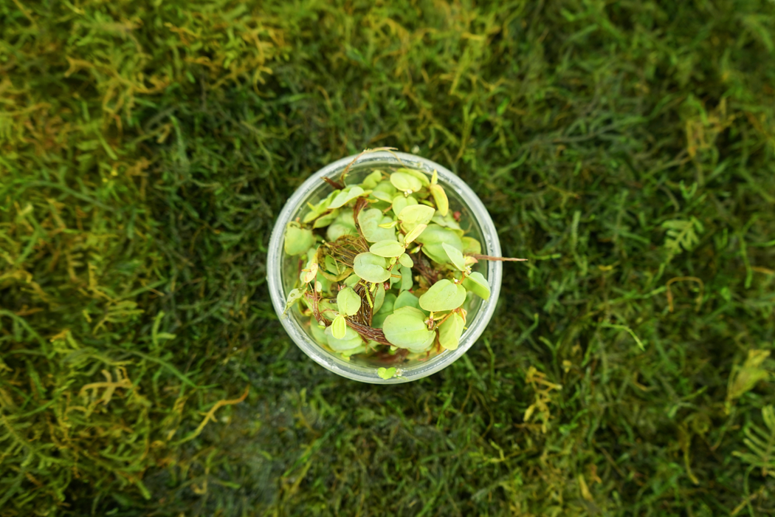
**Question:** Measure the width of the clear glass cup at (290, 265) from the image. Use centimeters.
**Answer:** 7.4cm

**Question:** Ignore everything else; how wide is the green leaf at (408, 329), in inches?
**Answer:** 0.6in

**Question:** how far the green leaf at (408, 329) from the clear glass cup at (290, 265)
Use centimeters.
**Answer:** 5.1cm

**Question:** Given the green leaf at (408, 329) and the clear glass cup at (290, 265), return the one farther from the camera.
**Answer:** The clear glass cup

